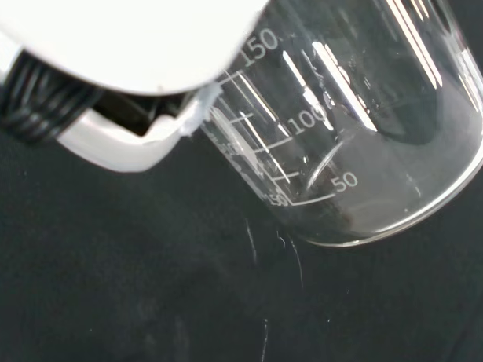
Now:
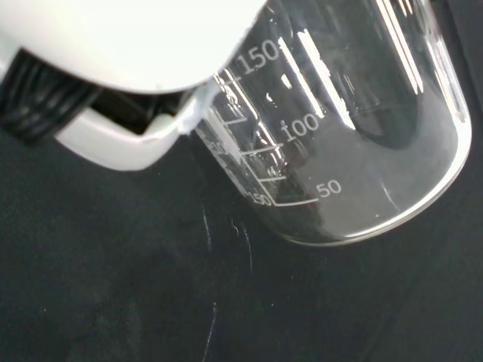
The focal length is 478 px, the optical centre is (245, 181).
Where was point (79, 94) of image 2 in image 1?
[81, 96]
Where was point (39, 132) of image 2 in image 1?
[41, 133]
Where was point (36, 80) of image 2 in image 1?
[38, 82]
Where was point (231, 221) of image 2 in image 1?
[276, 232]
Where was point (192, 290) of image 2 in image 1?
[240, 306]
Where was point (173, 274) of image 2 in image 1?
[220, 289]
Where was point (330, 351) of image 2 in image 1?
out of view
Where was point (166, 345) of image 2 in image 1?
out of view
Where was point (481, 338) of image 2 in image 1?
out of view
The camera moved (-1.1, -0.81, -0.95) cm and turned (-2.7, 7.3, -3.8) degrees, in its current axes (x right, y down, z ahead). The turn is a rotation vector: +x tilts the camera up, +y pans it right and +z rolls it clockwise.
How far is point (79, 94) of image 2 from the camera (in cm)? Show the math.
Match in image 1: (81, 96)
Lens distortion: small
Corrected for the turn = (81, 96) rotated by (2.7, -7.3, 3.8) degrees = (15, 54)
Disparity in x = 15 − 79 = -64 px
Pixels from centre = 15 − 245 = -230 px
Depth = (focal length × move right − pixels from centre × move ahead) / disparity = (478 × (-1.1) − (-230) × (-0.95)) / (-64) = (-525.8 − 218.5) / (-64) = -744.3 / (-64) = 11.6 cm
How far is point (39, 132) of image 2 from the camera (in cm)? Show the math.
Match in image 1: (41, 133)
Lens distortion: small
Corrected for the turn = (41, 133) rotated by (2.7, -7.3, 3.8) degrees = (-32, 90)
Disparity in x = -32 − 39 = -71 px
Pixels from centre = -32 − 245 = -277 px
Depth = (focal length × move right − pixels from centre × move ahead) / disparity = (478 × (-1.1) − (-277) × (-0.95)) / (-71) = (-525.8 − 263.15) / (-71) = -788.95 / (-71) = 11.1 cm
